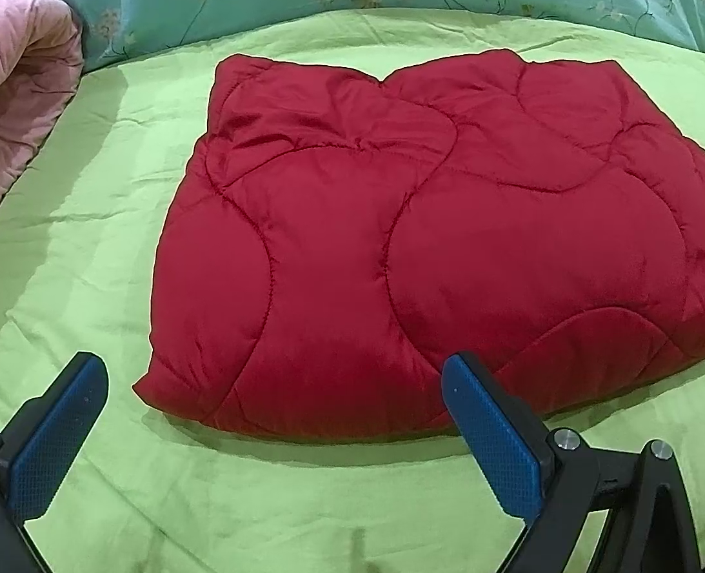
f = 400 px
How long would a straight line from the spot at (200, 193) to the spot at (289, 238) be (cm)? 8.5 cm
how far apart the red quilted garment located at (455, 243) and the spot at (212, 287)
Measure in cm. 13.2 cm
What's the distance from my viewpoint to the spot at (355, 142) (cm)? 26.5 cm
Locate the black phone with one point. Black phone not found
